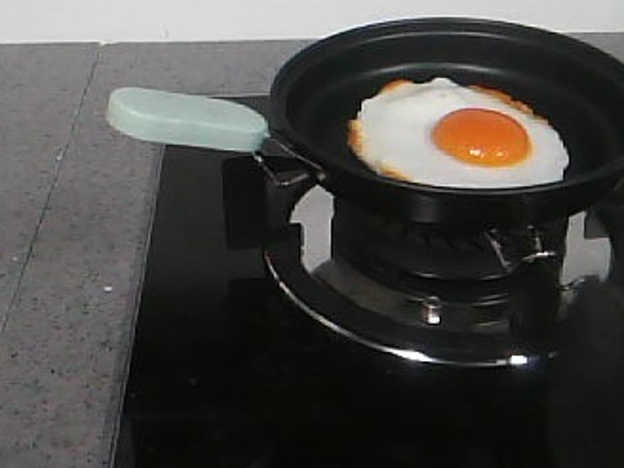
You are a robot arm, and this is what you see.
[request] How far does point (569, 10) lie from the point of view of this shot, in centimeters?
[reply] 69.6 centimeters, roughly.
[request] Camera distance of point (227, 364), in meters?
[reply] The camera is 0.401 meters from point (227, 364).
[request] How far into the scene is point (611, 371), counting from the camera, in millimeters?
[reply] The depth is 99 millimeters.
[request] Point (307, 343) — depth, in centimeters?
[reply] Estimated at 41.3 centimeters.
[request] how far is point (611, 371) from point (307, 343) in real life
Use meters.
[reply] That's roughly 0.317 meters.
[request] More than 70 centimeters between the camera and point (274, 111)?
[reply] Nope.
